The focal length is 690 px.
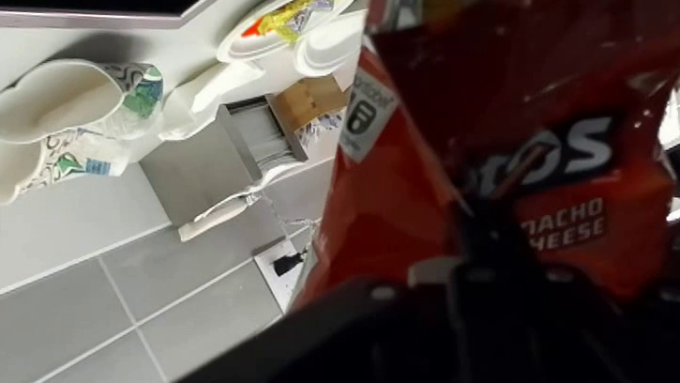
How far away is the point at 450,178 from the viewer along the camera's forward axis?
0.148m

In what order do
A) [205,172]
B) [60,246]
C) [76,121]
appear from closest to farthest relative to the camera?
[76,121]
[60,246]
[205,172]

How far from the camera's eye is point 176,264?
3.161 ft

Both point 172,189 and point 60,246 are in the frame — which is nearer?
point 60,246

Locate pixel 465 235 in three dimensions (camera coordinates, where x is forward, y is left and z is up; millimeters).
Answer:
(147, -27, -9)

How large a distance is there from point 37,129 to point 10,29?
0.102 m

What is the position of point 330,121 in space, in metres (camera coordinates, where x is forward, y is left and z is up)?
(1.027, 0.014, 0.105)

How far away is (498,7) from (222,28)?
501 millimetres

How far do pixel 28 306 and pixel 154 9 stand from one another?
420mm

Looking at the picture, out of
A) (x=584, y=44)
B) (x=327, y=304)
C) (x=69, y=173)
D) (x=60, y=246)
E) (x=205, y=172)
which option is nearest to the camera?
(x=327, y=304)

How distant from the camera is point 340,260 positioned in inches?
6.37

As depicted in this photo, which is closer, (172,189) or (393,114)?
(393,114)

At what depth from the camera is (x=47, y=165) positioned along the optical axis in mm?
581

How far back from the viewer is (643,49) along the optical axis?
0.140 meters

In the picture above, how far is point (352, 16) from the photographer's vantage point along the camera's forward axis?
0.711 meters

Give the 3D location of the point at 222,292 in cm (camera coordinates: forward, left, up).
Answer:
(103.0, 17.4, -14.9)

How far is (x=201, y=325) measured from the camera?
0.971 m

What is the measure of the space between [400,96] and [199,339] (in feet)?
2.861

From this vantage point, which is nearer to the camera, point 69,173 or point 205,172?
point 69,173

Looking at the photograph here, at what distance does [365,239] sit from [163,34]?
0.433 meters

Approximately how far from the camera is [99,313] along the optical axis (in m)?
0.833

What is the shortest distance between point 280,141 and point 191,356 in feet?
1.041

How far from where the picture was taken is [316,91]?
98.5 centimetres
